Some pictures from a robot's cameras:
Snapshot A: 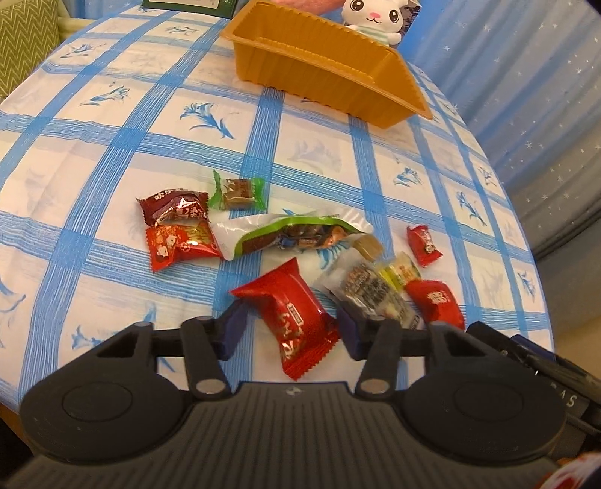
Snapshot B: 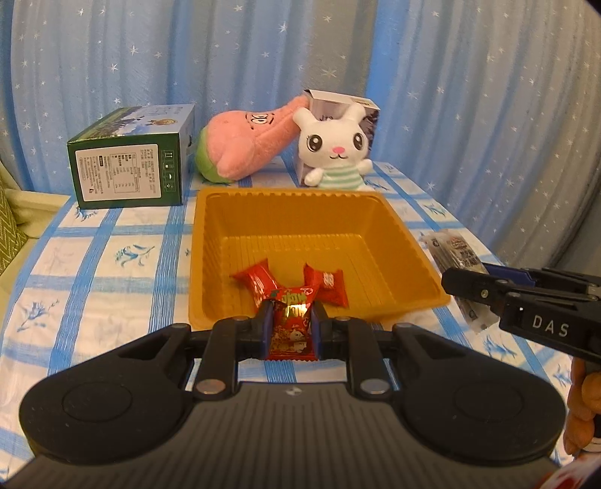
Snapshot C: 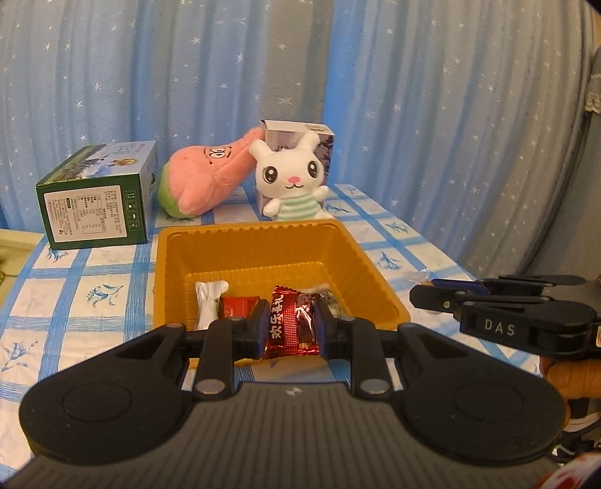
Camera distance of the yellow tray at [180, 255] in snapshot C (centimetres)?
37.1 cm
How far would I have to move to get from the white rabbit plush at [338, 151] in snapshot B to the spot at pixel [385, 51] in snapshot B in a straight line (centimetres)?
43.9 cm
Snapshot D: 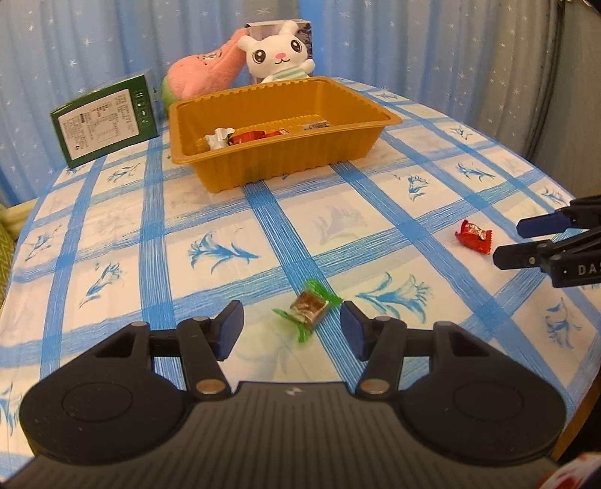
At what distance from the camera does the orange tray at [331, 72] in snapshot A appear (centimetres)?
26.9 cm
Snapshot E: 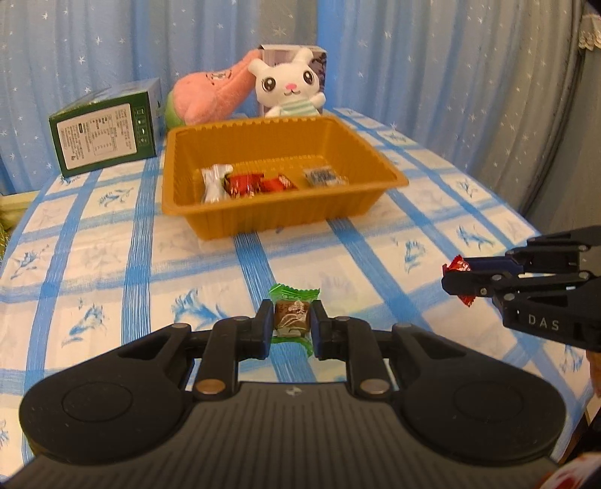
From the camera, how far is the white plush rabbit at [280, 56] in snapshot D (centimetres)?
45.4 cm
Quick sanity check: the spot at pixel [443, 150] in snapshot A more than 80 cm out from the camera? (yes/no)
No
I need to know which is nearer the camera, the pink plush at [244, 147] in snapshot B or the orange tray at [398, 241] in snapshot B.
The orange tray
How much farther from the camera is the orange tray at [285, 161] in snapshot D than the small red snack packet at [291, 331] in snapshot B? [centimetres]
17.5 cm
